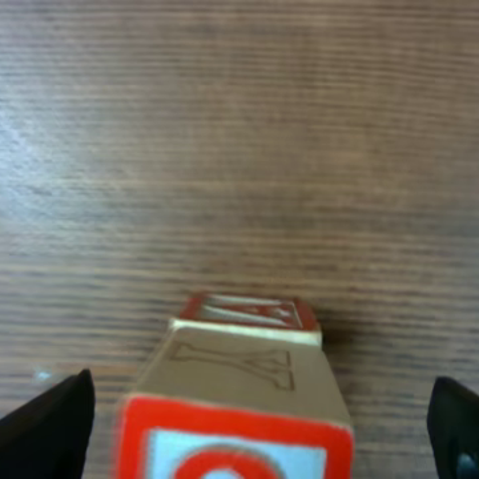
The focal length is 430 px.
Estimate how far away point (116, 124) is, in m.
0.112
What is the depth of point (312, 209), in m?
0.114
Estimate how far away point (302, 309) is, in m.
0.104
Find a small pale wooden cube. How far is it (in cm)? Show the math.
Position in the image: (272, 318)
Opposite edges: (185, 308), (317, 323)
Size in the image = sqrt((317 - 185)^2 + (323 - 308)^2) = 133 px
True size ≈ 2.9 cm
Distance from the camera = focal length * true size / size in the image = 430 * 2.9 / 133 = 9.4 cm
